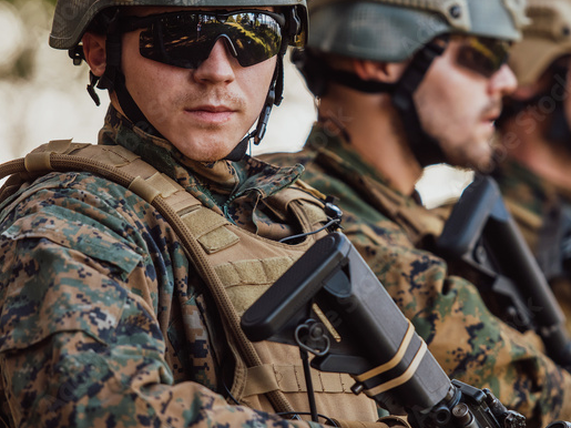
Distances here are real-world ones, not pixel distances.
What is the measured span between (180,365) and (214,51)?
2.34 feet

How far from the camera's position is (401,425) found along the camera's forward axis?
269 cm

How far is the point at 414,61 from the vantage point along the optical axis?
13.0ft

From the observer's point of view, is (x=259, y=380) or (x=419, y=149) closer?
(x=259, y=380)

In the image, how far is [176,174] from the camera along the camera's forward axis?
275 centimetres

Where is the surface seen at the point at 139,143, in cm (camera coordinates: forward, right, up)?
(278, -34, 16)

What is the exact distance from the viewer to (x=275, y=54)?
2.84 metres

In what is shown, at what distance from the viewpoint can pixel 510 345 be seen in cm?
340

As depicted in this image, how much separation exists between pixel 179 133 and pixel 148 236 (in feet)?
1.05

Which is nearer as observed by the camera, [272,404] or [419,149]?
[272,404]

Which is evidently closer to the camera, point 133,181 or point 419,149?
point 133,181

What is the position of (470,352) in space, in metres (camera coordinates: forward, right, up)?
(3.34, 0.53, -0.40)

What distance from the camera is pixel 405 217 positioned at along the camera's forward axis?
3.73 m

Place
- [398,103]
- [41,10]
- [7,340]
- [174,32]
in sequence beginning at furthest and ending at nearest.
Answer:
[41,10] → [398,103] → [174,32] → [7,340]

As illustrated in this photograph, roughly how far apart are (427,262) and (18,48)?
907cm

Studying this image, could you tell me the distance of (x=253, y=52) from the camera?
276 centimetres

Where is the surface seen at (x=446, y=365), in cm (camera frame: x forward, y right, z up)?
(333, 46, -43)

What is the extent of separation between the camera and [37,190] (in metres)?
2.52

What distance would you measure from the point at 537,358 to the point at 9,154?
10.6 metres

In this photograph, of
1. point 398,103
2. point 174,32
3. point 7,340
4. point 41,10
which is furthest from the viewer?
point 41,10

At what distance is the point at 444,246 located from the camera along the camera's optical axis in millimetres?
3583

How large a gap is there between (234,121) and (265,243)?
0.98 ft

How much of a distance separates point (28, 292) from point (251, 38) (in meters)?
0.83
